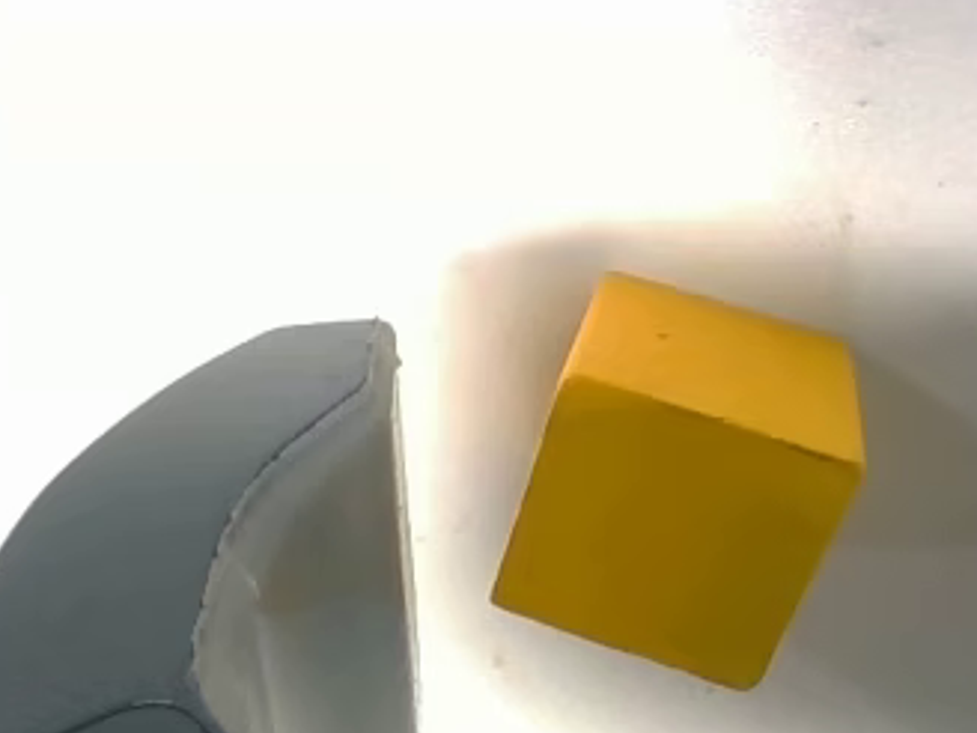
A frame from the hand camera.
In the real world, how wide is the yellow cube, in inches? approx. 1.5 in
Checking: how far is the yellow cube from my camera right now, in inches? approx. 6.0 in
